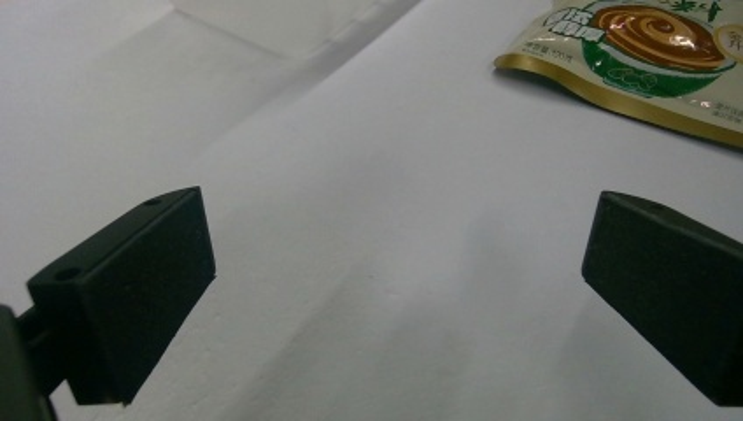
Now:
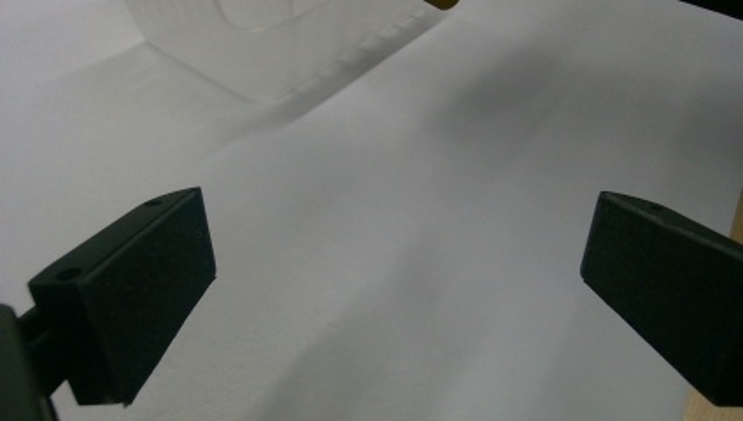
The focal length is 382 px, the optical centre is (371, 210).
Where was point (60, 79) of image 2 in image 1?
[96, 59]
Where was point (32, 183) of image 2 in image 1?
[74, 165]
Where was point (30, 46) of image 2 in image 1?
[68, 29]
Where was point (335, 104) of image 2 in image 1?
[376, 50]
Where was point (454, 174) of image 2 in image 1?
[523, 116]
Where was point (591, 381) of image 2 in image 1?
hidden
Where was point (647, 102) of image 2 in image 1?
out of view
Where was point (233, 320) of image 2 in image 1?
[277, 298]
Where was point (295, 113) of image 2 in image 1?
[332, 65]
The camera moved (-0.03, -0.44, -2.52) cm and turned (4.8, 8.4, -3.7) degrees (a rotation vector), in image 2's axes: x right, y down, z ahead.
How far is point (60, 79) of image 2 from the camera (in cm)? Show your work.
Same point in image 1: (96, 59)
Lens distortion: small
With the camera's turn undone = (96, 59) rotated by (-4.8, -8.4, 3.7) degrees = (23, 58)
Parallax in x = 23 - 60 = -37 px
Pixels from centre = 23 - 371 = -348 px
Depth = (focal length * move right - pixels from centre * move ahead) / parallax = (382 * (-0.03) - (-348) * (-2.52)) / (-37) = (-11.46 - 876.96) / (-37) = -888.42 / (-37) = 24.0 cm
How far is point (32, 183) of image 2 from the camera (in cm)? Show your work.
Same point in image 1: (74, 165)
Lens distortion: small
With the camera's turn undone = (74, 165) rotated by (-4.8, -8.4, 3.7) degrees = (-21, 170)
Parallax in x = -21 - 32 = -53 px
Pixels from centre = -21 - 371 = -392 px
Depth = (focal length * move right - pixels from centre * move ahead) / parallax = (382 * (-0.03) - (-392) * (-2.52)) / (-53) = (-11.46 - 987.84) / (-53) = -999.3 / (-53) = 18.9 cm
